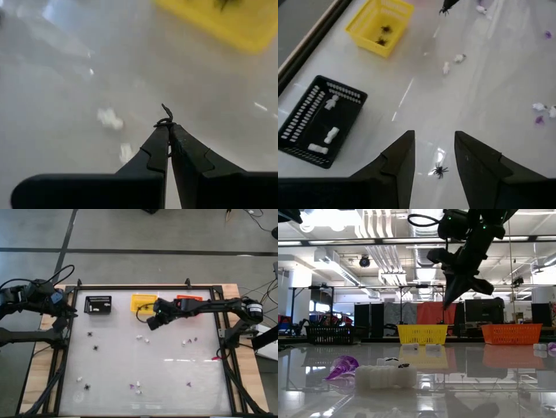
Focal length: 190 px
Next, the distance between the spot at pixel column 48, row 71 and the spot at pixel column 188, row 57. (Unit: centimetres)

20.5 cm.

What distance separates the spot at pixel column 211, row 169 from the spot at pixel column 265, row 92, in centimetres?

15.5 cm.

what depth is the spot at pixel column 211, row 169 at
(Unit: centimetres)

5.9 cm.

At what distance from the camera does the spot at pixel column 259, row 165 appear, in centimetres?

17.3 cm.

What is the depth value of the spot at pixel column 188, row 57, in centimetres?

20.4 cm.

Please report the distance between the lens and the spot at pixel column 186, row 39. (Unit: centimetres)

20.6 cm.

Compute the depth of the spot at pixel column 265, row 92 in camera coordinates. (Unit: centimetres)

17.3 cm.

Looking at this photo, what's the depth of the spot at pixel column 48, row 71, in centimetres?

28.7 cm.

